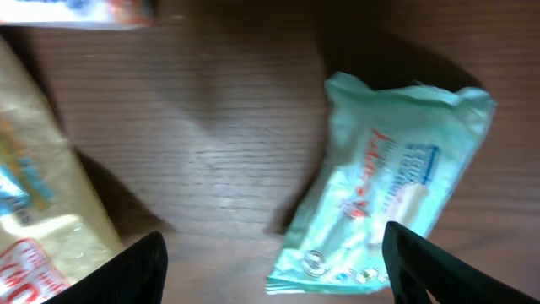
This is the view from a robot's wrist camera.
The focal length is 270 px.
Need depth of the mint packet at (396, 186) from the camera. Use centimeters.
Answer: Around 11.6 centimetres.
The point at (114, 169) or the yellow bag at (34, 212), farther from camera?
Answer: The point at (114, 169).
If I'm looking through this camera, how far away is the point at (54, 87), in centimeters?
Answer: Around 12.5 centimetres.
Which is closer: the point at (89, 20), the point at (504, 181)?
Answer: The point at (89, 20).
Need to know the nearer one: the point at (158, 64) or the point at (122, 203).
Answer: The point at (158, 64).
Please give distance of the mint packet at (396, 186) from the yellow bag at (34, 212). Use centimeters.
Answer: Around 15.7 centimetres.
